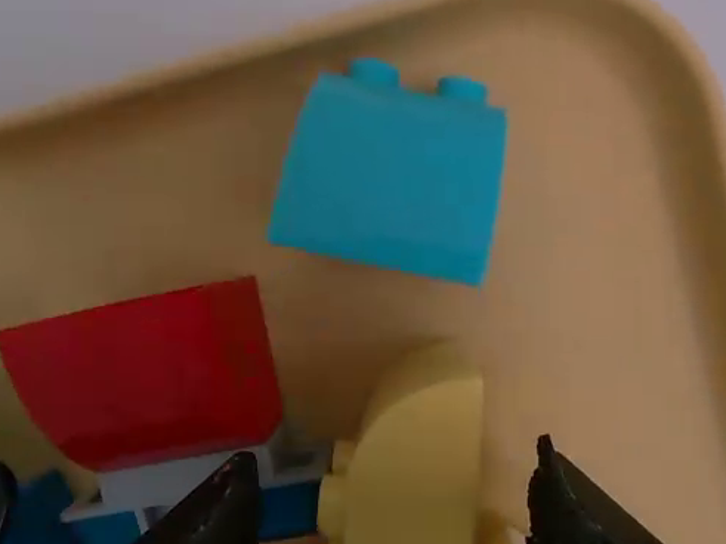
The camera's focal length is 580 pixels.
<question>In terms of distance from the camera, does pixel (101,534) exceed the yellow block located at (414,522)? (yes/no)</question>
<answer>yes</answer>
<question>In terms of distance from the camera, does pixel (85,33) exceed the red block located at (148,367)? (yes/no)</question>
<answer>yes</answer>
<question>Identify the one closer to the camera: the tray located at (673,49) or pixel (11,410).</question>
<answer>the tray located at (673,49)</answer>
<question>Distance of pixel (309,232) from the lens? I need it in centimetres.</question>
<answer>8.7 cm</answer>
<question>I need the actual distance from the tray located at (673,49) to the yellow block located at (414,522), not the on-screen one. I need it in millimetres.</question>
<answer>94 mm</answer>
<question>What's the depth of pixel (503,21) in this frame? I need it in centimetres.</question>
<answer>11.0 cm</answer>
